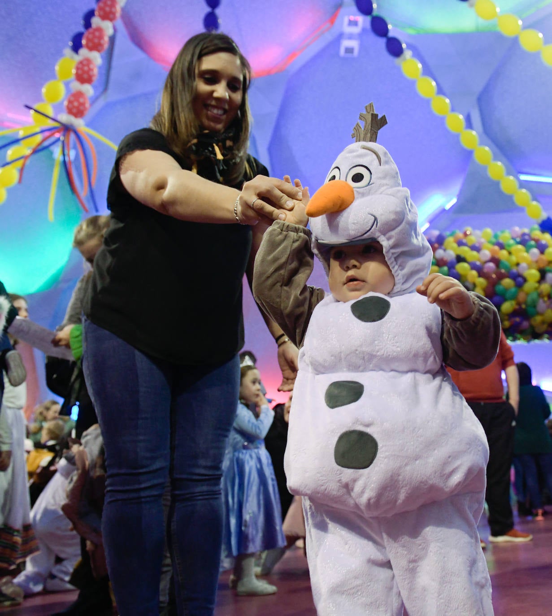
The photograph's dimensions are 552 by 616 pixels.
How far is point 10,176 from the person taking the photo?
17.7ft

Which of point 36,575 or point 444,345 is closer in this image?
point 444,345

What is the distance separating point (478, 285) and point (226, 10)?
4.01 meters

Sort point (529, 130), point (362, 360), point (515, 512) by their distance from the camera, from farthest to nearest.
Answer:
1. point (529, 130)
2. point (515, 512)
3. point (362, 360)

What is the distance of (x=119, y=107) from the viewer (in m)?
7.83

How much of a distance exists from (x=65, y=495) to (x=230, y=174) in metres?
1.94

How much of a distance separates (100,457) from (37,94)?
18.8ft

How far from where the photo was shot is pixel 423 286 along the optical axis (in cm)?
117

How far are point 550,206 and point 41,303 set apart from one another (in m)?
6.34

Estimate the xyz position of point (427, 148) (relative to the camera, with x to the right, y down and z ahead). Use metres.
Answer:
(1.73, -1.81, 7.82)

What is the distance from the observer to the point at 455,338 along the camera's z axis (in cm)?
122

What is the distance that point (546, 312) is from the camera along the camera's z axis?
15.3ft

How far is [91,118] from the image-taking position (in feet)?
25.5

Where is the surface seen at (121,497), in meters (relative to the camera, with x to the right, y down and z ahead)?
(-0.30, 0.37, 1.34)

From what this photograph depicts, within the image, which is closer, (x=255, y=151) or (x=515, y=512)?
(x=515, y=512)

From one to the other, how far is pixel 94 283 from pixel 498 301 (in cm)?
369

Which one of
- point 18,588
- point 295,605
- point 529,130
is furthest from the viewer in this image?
point 529,130

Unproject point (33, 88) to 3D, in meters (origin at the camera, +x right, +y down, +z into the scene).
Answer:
(-2.48, -2.25, 7.04)

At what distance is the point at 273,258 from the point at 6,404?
2411 mm

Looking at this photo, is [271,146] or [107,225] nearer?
[107,225]

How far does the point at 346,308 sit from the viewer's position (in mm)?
1296

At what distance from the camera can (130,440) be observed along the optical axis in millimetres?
1349

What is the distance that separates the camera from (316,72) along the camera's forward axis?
759cm
